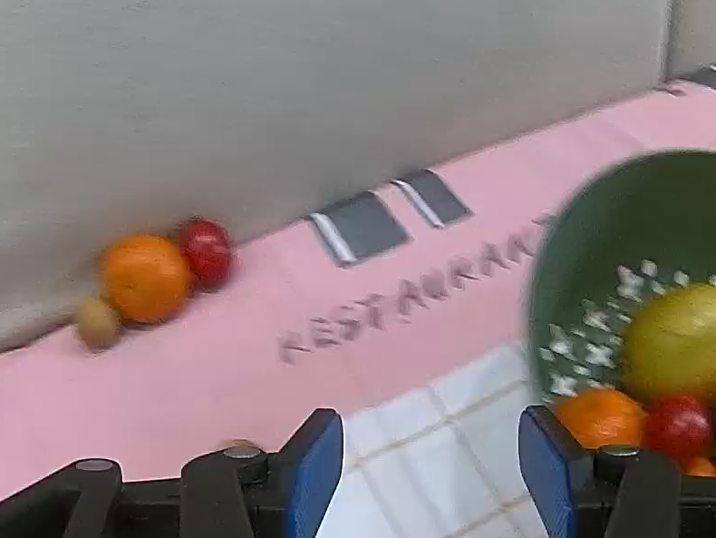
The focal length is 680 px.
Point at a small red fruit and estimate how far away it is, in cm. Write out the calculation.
Position in the image: (205, 251)
Opposite edges: (192, 219), (224, 282)
Size in the image = √((224 − 192)² + (282 − 219)²) = 71 px
Physical size ≈ 3.8 cm
Depth = focal length × physical size ÷ size in the image = 680 × 3.8 ÷ 71 = 36.4 cm
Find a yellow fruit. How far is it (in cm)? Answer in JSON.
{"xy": [693, 340], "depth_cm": 27.3}
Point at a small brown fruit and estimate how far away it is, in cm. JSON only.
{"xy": [97, 320], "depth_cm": 31.5}
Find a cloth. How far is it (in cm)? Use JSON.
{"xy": [426, 310], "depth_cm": 33.4}
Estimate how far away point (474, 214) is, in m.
0.378
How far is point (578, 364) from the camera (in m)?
0.316
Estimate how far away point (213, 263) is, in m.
0.344
